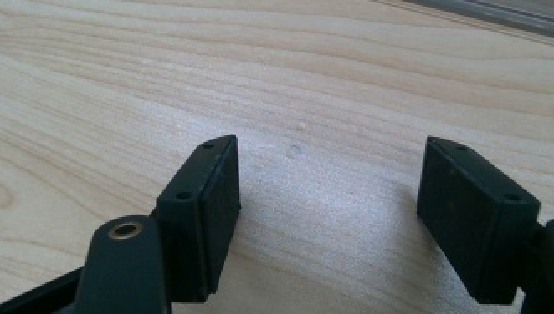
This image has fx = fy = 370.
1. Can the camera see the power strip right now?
no
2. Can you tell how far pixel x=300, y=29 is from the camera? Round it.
6 inches
